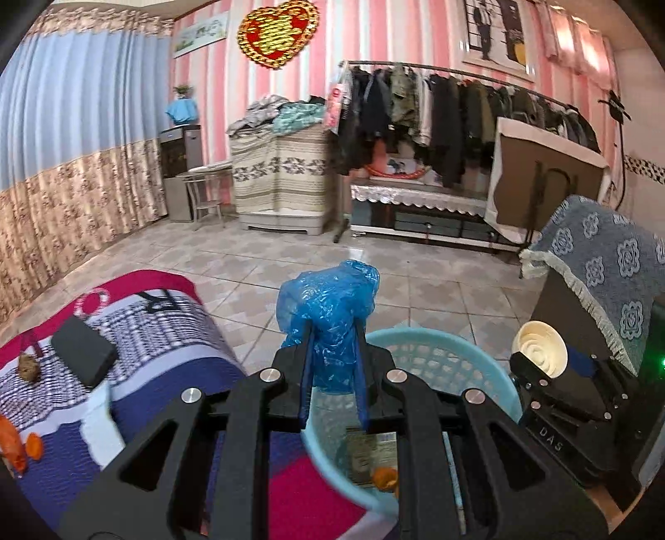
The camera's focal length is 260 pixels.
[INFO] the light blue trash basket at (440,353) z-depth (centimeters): 32.7
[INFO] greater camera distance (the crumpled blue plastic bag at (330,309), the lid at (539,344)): lid
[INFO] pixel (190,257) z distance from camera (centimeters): 164.2
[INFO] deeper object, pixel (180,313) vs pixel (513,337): pixel (513,337)
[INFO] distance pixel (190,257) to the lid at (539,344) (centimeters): 190.6
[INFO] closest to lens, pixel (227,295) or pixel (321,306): pixel (321,306)
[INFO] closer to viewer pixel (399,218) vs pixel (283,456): pixel (283,456)
